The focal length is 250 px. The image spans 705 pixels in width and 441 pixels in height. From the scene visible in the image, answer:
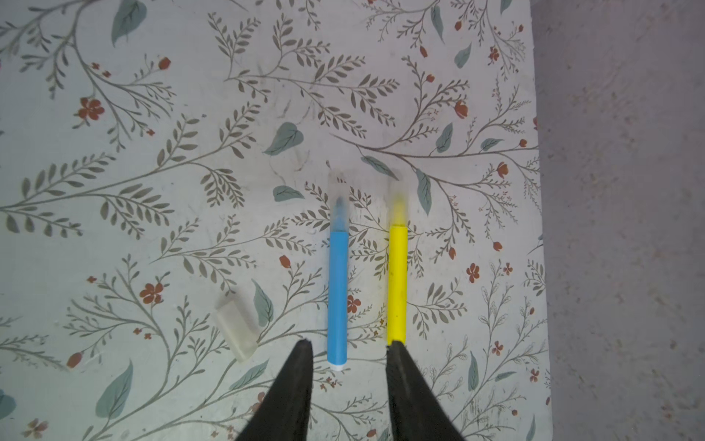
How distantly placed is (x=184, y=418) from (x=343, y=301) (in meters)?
0.126

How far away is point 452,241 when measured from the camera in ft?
0.771

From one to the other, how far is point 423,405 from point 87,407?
0.680 feet

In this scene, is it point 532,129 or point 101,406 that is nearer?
point 101,406

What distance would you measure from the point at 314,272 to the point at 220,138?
0.376 feet

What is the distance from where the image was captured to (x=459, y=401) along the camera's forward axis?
23.3 centimetres

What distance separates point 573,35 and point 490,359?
1.175 feet

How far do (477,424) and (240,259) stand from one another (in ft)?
0.877

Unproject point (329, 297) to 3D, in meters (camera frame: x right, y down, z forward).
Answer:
(-0.016, 0.060, 0.191)

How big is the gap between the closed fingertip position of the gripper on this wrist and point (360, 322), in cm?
11.5

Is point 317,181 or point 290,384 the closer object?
point 290,384

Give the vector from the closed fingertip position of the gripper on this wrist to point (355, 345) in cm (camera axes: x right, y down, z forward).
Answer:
(0.5, 5.0, 10.8)

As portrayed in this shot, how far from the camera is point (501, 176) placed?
0.841ft

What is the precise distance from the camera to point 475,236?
0.244m

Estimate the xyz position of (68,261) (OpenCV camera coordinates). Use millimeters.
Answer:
(-169, 27, 147)

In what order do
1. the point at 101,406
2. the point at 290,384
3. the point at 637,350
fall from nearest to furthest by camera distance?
1. the point at 290,384
2. the point at 101,406
3. the point at 637,350

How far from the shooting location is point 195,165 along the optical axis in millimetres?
170

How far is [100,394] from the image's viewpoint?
0.494 ft

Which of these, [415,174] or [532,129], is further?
[532,129]

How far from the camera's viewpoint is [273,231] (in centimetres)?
18.4

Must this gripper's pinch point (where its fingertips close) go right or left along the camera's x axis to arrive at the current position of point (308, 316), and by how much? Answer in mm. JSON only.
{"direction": "left", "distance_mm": 31}

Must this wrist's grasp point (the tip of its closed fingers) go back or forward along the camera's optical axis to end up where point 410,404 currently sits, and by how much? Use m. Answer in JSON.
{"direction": "back", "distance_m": 0.031}

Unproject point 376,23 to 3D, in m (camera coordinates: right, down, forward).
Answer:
(0.023, -0.157, 0.216)

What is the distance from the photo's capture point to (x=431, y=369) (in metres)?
0.225

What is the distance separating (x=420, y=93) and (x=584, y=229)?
0.250 meters

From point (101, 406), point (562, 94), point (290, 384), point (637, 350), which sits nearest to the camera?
point (290, 384)

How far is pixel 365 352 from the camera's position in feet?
0.672
